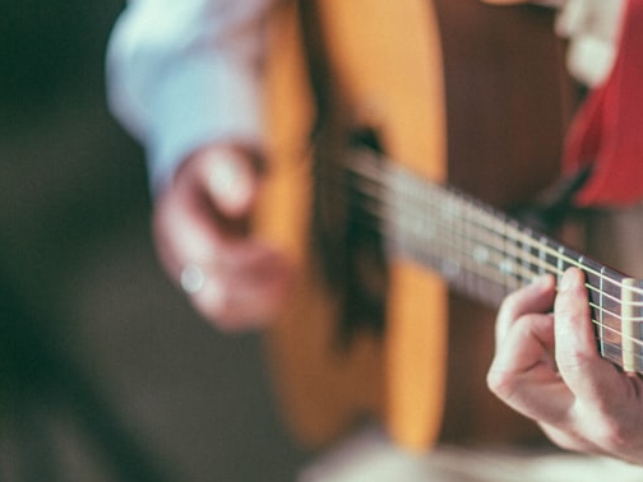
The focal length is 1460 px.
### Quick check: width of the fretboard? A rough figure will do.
I'd estimate 2 inches.

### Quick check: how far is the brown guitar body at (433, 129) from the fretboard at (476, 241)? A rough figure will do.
The distance is about 5 inches.

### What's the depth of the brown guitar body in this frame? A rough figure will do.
Maybe 34 inches.

